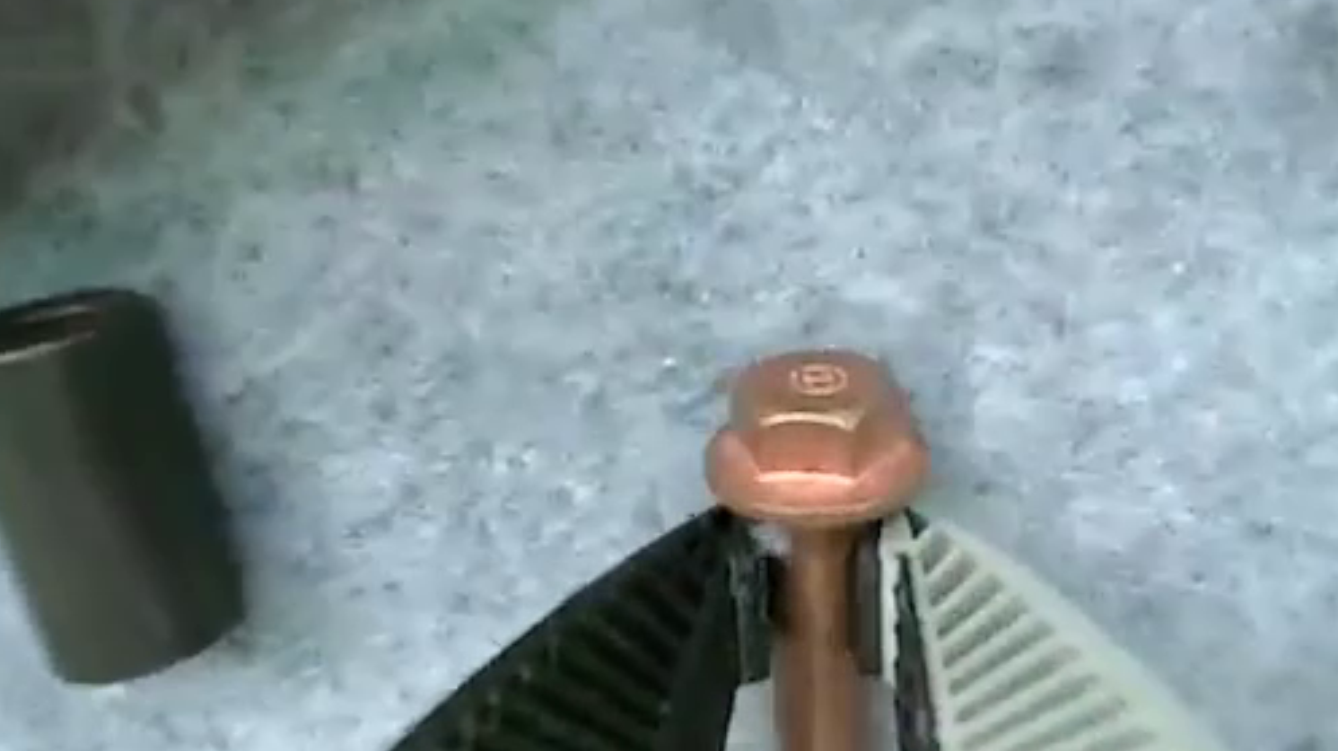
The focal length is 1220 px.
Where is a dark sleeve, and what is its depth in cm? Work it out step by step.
Pixel: (106, 480)
Endpoints: (37, 298), (161, 669)
Size in pixels = √((161 − 37)² + (669 − 298)²) = 391 px
Actual size ≈ 3.8 cm
Distance = focal length × actual size / size in pixels = 1220 × 3.8 / 391 = 11.9 cm
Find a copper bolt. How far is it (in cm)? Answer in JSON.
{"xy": [822, 615], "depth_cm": 12.0}
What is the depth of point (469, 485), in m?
0.13
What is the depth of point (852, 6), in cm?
10.8
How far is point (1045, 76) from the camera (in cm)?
11.0
